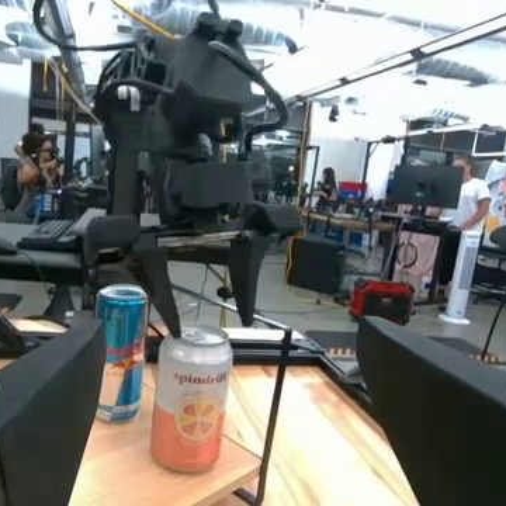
- What is the true length of the orange can at <194, 356>, not its size in pixels? Round it.
- approximately 5 in
- What's the z-distance of the orange can at <194, 356> from the camera? Round it.
- approximately 15 in
- Exceeds 1.2 in in width: the orange can at <194, 356>? Reply YES or NO.
- YES
